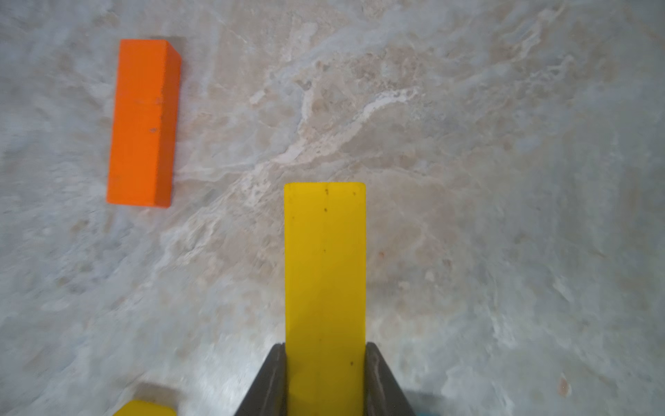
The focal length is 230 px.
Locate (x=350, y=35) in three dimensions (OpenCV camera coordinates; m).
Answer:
(0.018, -0.108, 0.145)

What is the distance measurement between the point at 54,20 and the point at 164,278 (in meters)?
0.18

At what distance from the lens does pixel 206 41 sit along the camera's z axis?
0.15 metres

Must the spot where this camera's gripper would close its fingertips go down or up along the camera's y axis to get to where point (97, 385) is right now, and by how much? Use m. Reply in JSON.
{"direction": "down", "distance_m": 0.044}

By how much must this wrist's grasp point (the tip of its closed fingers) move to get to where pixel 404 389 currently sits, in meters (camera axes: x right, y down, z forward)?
(0.048, 0.042, 0.042)

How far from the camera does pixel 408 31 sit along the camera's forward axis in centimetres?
14.4

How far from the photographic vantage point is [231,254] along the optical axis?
0.471 ft

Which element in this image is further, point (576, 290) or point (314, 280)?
point (576, 290)

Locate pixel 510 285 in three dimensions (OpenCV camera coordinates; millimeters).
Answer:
(111, 36, 137)

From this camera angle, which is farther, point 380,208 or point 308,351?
point 380,208

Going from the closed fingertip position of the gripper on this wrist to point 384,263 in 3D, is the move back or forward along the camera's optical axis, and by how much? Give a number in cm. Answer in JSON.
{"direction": "forward", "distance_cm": 4.6}

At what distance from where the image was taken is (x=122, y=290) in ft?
0.48

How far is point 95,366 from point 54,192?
0.11 meters

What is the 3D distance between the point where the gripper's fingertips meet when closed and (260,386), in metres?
0.03

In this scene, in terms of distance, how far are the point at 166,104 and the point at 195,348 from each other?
0.14m

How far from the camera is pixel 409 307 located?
139mm

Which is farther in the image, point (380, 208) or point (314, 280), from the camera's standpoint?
point (380, 208)

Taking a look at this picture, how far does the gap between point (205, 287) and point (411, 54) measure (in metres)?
0.18

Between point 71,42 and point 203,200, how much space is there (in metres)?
0.14

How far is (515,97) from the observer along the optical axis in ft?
0.46

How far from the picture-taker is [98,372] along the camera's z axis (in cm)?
14.4

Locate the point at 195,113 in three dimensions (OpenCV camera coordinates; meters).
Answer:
(-0.081, -0.064, 0.149)

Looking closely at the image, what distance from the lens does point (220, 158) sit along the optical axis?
14.7cm

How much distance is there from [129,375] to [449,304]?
199 mm

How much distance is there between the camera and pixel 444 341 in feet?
0.45
